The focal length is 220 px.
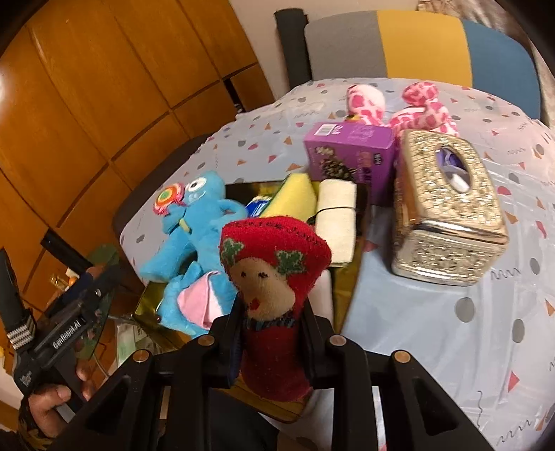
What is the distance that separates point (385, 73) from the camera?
2.164 ft

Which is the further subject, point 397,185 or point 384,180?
point 384,180

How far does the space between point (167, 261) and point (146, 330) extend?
0.349ft

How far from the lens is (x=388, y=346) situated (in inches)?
6.93

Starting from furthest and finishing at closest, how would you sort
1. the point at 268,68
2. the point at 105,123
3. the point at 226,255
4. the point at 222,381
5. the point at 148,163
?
the point at 268,68 > the point at 148,163 > the point at 105,123 > the point at 226,255 > the point at 222,381

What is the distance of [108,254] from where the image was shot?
1.706ft

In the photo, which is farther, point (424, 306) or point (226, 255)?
point (424, 306)

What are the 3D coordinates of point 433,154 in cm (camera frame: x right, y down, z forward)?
(17.0, -8.0, 18.3)

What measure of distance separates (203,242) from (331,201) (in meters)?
0.161

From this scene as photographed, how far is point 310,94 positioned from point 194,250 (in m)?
0.649

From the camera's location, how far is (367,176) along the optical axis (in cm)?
26.5

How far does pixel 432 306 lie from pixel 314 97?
2.204 feet

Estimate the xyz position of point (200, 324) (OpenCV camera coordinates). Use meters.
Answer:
(-0.077, 0.098, 0.191)

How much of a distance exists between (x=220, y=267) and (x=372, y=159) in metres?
0.219

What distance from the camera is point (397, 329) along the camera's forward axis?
7.24 inches

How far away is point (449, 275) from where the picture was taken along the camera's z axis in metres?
0.173

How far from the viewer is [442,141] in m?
0.193

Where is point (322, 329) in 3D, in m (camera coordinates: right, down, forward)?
(0.019, 0.044, 0.083)

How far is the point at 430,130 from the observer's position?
0.725ft

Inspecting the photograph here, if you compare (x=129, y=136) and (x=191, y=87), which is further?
(x=191, y=87)

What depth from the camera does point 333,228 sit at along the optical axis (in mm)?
233

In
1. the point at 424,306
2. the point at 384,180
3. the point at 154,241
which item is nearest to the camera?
the point at 424,306

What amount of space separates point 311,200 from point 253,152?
295 millimetres
